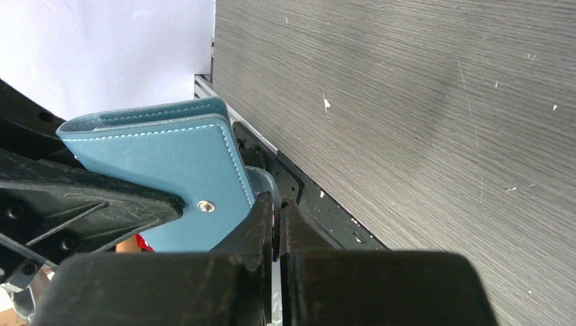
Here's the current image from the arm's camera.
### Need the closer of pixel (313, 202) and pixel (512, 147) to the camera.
Pixel (512, 147).

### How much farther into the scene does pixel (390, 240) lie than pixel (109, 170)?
15.7 cm.

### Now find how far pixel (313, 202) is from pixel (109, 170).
27.9 cm.

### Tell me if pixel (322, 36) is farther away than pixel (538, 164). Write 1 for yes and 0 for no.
1

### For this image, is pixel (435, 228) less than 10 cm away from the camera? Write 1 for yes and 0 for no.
0

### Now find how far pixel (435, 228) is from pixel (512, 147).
8.9 cm.

